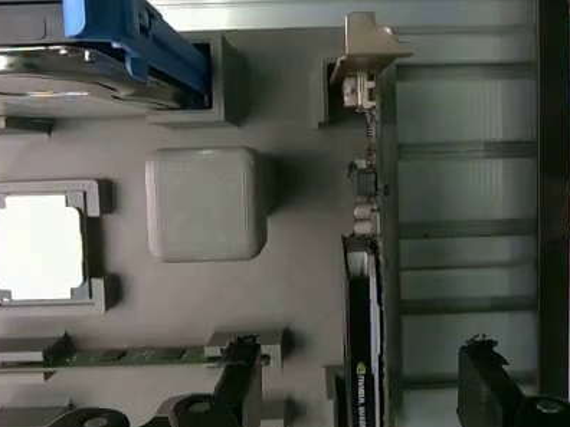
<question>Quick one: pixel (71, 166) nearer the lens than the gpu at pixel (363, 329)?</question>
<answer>No.</answer>
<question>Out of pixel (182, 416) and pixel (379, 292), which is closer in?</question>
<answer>pixel (182, 416)</answer>
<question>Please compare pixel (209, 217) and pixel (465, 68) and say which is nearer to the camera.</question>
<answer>pixel (209, 217)</answer>
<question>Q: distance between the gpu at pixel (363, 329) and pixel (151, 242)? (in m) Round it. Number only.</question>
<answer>0.09</answer>
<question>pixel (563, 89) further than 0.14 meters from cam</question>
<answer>Yes.</answer>
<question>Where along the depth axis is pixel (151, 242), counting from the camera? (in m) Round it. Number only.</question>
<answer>0.15</answer>
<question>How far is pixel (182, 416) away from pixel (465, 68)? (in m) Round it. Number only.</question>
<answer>0.23</answer>
